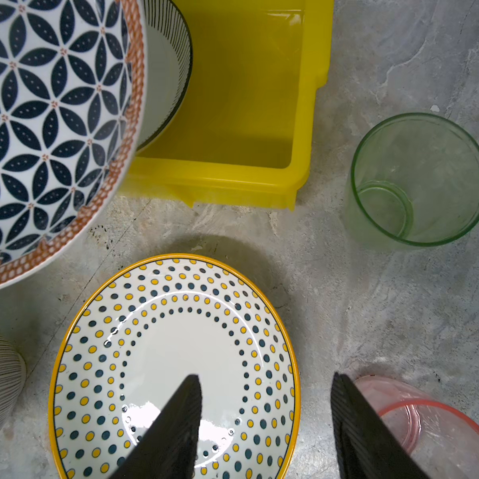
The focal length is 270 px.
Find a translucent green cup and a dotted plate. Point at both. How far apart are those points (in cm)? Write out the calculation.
Translucent green cup: at (418, 192), depth ≈ 24.3 cm
Dotted plate: at (178, 318), depth ≈ 24.9 cm
Gap across the image ≈ 24.3 cm
Depth gap = 24.9 - 24.3 = 0.6 cm
Straight-line distance = √(gap across the image² + depth gap²) = √(24.3² + 0.6²) = 24.3 cm
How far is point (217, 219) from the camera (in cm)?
27.2
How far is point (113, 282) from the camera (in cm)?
23.3
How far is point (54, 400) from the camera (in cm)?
21.9
